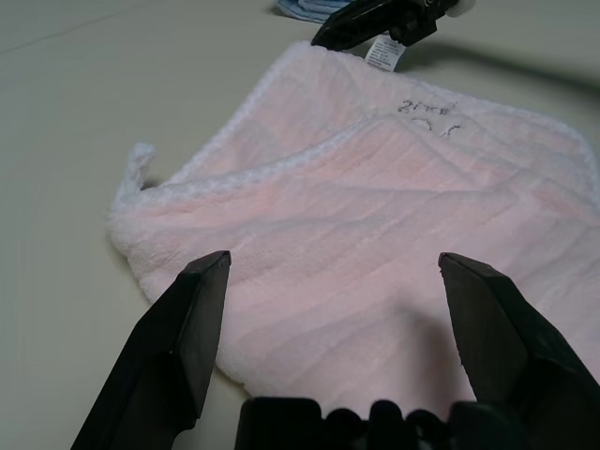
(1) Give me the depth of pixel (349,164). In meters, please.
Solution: Somewhere near 0.225 meters.
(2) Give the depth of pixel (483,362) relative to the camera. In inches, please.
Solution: Pixel (483,362) sits about 3.6 inches away.
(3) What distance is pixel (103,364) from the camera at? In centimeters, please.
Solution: I'd say 14.4 centimeters.
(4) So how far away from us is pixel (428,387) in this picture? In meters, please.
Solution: 0.143 meters from the camera.
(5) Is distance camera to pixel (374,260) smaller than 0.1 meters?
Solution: No.
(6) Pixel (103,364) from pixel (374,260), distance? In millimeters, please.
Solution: About 126 millimeters.
